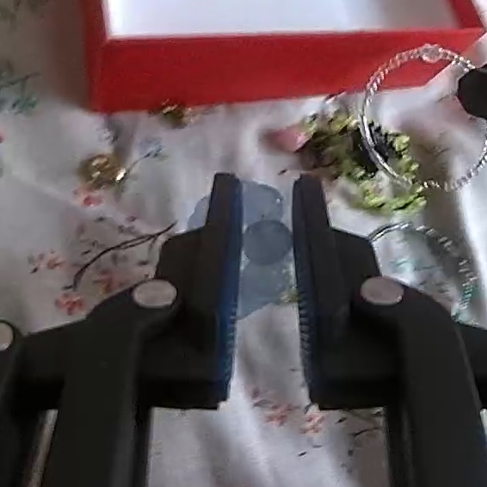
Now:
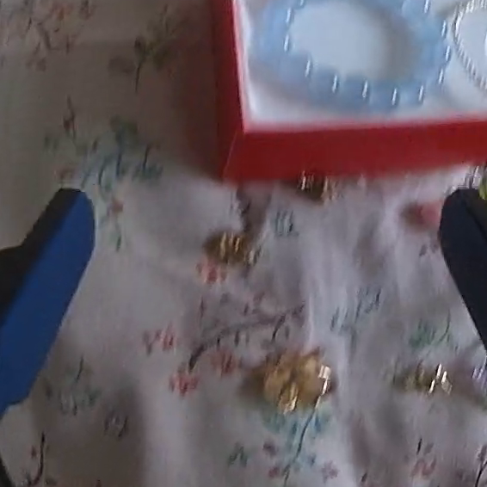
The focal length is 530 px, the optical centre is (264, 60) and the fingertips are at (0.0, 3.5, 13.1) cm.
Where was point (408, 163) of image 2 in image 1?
[263, 92]
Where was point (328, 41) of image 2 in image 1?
out of view
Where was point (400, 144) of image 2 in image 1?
[255, 67]
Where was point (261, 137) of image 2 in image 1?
[124, 47]
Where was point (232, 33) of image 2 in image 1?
out of view
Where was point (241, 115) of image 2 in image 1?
[105, 31]
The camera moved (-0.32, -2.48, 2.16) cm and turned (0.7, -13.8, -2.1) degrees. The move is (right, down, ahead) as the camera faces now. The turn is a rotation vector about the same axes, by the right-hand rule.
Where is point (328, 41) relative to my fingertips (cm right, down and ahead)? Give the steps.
Match in image 1: out of view, so can't triangulate
Depth ≈ 19.4 cm
Right of the camera = (x − centre x) × depth / focal length = (328 − 264) × 19.4 / 530 = 2.3 cm
Down from the camera = (y − centre y) × depth / focal length = (41 − 60) × 19.4 / 530 = -0.7 cm
Offset = (right, down, depth) − fingertips = (2.3, -0.7, 19.4) − (0.0, 3.5, 13.1) = (2.3, -4.2, 6.3) cm
Would the fingertips close on that exact spot? no
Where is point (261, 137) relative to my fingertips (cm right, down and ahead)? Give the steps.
Match in image 1: (124, 47)
Lens distortion: small
Corrected for the turn = (124, 47) rotated by (-0.7, 13.8, 2.1) degrees = (255, 51)
Parallax in y = 51 − 137 = -86 px
Pixels from centre = 51 − 60 = -9 px
Depth = (focal length × move down − pixels from centre × move ahead) / parallax = (530 × (-2.48) − (-9) × 2.16) / (-86) = (-1314.4 − (-19.44)) / (-86) = -1294.96 / (-86) = 15.1 cm
Right of the camera = (x − centre x) × depth / focal length = (261 − 264) × 15.1 / 530 = -0.1 cm
Down from the camera = (y − centre y) × depth / focal length = (137 − 60) × 15.1 / 530 = 2.2 cm
Offset = (right, down, depth) − fingertips = (-0.1, 2.2, 15.1) − (0.0, 3.5, 13.1) = (-0.1, -1.3, 2.0) cm
Would the fingertips close on that exact spot? no
